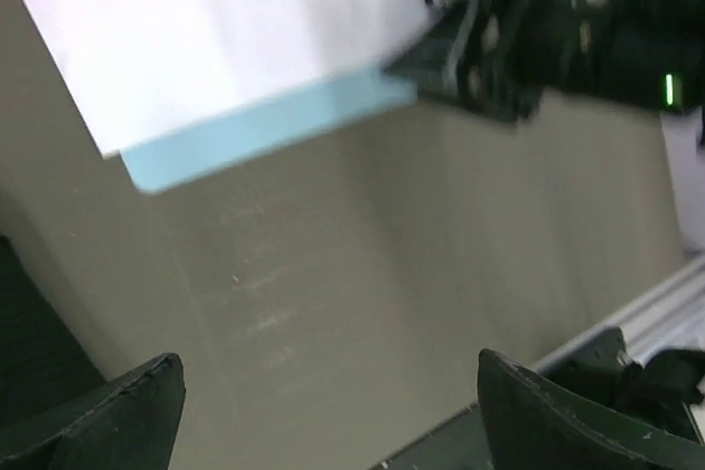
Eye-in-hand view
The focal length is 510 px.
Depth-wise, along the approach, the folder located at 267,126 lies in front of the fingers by 0.253 m.
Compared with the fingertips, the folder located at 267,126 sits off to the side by 0.046 m to the left.
